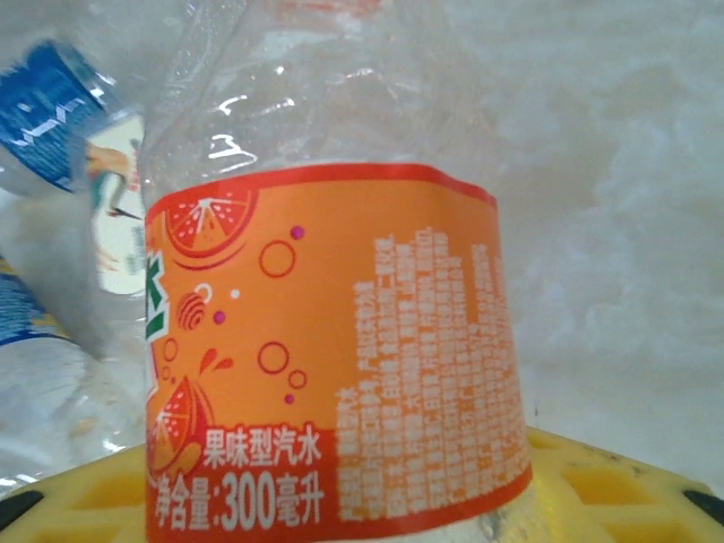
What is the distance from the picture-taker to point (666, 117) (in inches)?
7.54

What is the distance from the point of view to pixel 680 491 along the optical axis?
0.063m

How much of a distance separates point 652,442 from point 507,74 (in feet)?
0.564

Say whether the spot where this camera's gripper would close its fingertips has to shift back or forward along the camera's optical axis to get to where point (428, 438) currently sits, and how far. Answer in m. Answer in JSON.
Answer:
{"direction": "back", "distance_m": 0.039}

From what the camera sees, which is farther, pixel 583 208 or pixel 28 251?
pixel 28 251

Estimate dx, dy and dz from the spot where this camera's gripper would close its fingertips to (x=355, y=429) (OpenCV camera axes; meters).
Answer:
(-0.001, -0.017, -0.041)

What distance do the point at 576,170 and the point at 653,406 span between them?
10.0 centimetres

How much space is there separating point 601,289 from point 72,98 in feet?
0.800

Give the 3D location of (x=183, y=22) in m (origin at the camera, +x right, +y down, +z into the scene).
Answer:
(-0.114, -0.162, 0.280)

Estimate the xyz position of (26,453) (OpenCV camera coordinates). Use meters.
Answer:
(-0.123, 0.065, 0.162)

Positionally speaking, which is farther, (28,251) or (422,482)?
(28,251)

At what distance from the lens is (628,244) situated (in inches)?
7.06

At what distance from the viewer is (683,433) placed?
0.510 feet

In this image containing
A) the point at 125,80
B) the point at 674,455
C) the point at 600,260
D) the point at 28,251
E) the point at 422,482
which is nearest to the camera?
the point at 422,482

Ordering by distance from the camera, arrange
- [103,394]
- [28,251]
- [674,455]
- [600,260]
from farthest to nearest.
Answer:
[28,251] → [103,394] → [600,260] → [674,455]

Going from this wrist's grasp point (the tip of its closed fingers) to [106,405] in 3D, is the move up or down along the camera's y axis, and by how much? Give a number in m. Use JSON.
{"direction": "down", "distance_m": 0.024}

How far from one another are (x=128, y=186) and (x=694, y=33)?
0.833 feet

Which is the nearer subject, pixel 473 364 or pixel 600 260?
pixel 473 364

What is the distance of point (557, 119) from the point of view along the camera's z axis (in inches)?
7.99

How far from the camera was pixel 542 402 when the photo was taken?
0.555 feet

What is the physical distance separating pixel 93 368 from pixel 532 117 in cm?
23.4

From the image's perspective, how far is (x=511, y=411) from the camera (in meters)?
0.067

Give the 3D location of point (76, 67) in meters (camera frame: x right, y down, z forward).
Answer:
(-0.132, -0.096, 0.203)

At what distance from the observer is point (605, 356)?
0.169 metres

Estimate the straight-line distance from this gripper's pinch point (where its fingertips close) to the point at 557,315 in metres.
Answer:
0.116

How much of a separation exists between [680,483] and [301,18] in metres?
0.273

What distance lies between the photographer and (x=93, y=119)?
0.206 m
